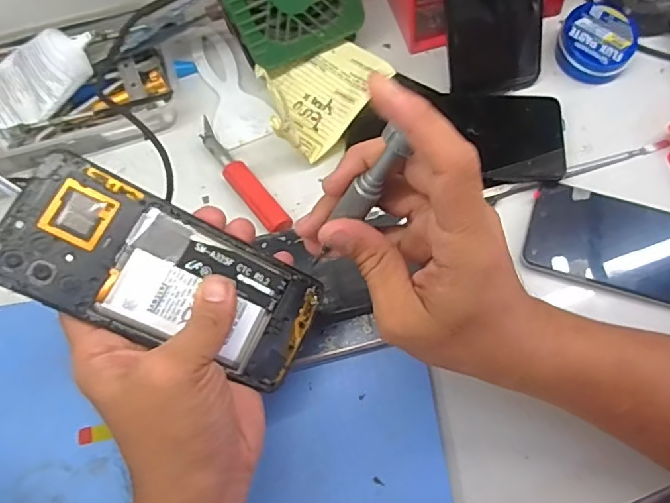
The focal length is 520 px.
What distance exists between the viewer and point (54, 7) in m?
0.451

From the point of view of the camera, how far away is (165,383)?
24.9 cm

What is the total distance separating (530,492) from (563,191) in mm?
217

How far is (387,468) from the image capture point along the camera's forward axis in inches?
12.76

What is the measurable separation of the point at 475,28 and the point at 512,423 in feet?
0.945

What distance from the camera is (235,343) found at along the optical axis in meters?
0.307

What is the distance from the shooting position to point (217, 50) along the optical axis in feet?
1.585

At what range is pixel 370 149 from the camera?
26.1 centimetres

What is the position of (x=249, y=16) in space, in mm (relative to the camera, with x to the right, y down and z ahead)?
(-58, -170, 409)

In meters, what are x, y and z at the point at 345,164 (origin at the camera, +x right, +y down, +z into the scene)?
(0.007, -0.043, 0.267)

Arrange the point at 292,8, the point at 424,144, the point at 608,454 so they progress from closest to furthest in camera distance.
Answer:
the point at 424,144, the point at 608,454, the point at 292,8

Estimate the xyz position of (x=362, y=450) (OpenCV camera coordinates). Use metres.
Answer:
(0.019, 0.127, 0.329)

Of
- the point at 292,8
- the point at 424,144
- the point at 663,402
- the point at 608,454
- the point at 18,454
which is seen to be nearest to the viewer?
the point at 424,144

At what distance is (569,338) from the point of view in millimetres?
266

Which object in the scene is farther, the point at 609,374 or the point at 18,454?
the point at 18,454

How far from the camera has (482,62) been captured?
0.405 meters

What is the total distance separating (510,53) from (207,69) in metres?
0.252

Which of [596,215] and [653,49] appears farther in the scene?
[653,49]

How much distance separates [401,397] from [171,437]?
0.147 metres

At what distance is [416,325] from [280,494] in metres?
0.155

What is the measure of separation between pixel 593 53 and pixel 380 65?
0.175m

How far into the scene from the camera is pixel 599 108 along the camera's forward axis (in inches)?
16.36

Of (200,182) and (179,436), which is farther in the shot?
(200,182)
